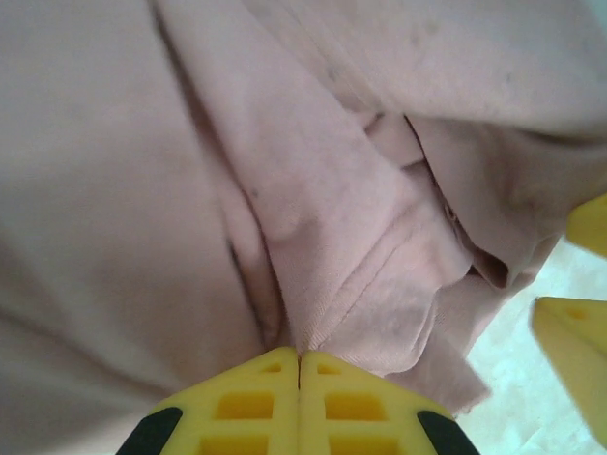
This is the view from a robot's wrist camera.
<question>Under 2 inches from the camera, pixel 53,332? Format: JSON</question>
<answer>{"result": false}</answer>
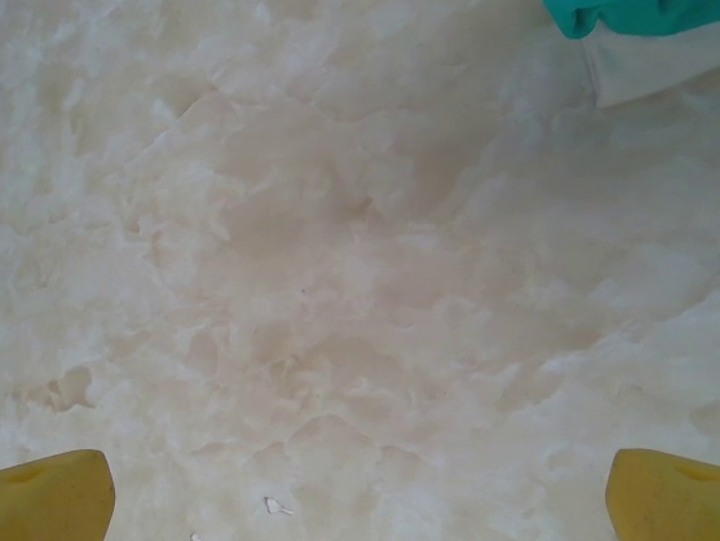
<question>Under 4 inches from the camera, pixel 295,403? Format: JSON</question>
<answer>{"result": false}</answer>
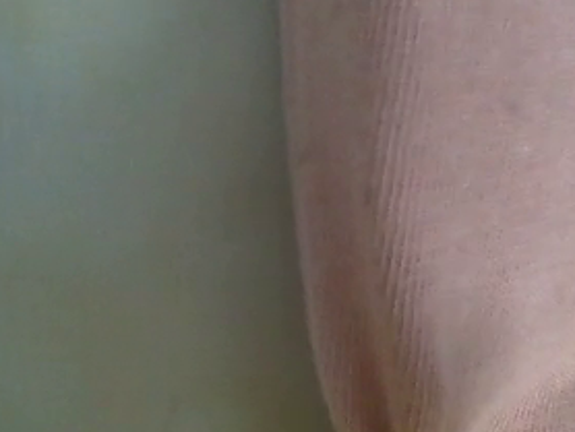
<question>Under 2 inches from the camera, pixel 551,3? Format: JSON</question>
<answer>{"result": false}</answer>
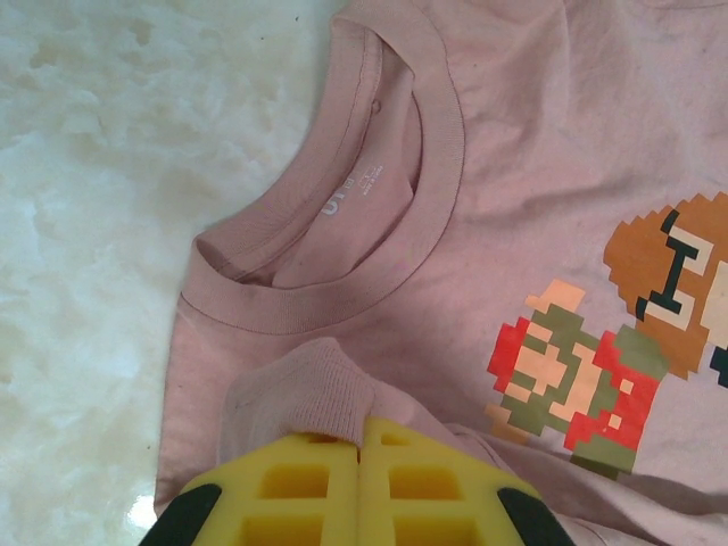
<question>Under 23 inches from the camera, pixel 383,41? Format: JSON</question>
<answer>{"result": true}</answer>
